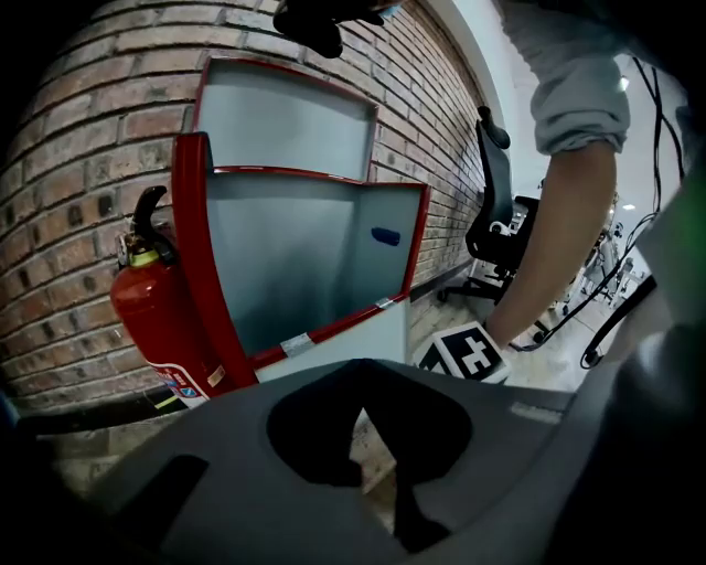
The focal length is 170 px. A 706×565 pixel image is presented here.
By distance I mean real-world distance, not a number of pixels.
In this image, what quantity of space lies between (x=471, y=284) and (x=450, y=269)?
212 millimetres

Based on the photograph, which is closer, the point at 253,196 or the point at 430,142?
the point at 253,196

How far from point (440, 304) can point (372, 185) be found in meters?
0.805

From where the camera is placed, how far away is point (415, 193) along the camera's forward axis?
0.269 meters

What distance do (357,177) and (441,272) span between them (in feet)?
3.205

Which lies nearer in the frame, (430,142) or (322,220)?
(322,220)

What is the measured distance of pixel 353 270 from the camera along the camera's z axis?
474mm

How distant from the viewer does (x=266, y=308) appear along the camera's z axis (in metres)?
0.343

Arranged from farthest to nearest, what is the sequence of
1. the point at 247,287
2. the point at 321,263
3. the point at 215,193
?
the point at 321,263 > the point at 247,287 > the point at 215,193

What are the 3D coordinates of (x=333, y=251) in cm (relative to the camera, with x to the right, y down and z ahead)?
(-5.0, -7.6, 40.1)

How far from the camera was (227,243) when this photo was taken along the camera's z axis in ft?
0.801

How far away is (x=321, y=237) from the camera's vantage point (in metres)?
0.365

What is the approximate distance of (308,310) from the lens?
42.6 centimetres

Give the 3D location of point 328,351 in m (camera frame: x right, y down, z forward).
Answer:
(-0.037, 0.099, 0.223)

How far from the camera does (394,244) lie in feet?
1.160

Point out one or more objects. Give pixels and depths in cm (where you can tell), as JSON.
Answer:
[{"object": "door", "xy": [353, 337]}, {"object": "black office chair", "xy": [490, 210], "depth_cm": 61.6}, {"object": "brick wall", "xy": [88, 121]}, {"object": "red fire extinguisher", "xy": [154, 320]}]

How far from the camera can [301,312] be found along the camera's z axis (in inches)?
16.35

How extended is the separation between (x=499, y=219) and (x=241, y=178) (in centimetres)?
106.3
